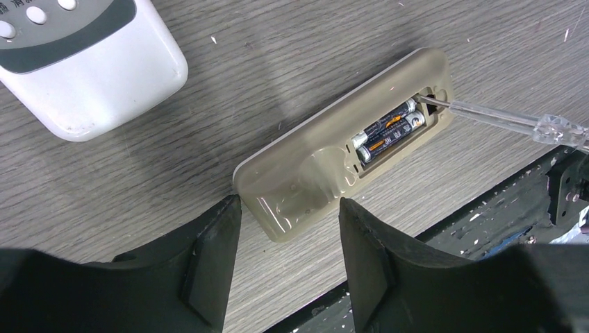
Q: If you nudge a selection box from the beige remote control to the white remote on this image using arrow keys, do you press left or right?
A: left
Q: Suppose the white remote leans over sideways onto the beige remote control. Which side of the white remote should be propped, left or right, camera's view?
A: right
